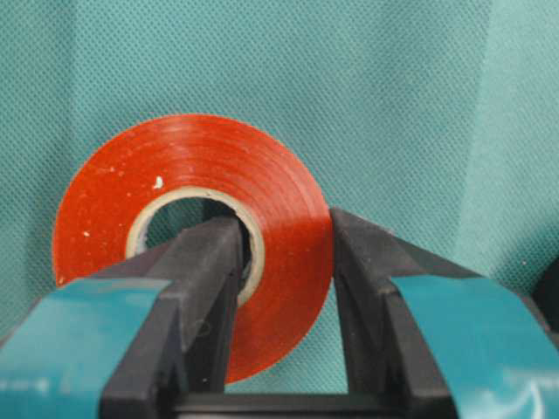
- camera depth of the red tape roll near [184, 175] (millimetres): 133
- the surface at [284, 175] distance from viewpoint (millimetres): 135
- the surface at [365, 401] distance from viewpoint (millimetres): 73
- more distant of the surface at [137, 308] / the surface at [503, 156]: surface at [503, 156]
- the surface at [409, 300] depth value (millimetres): 84
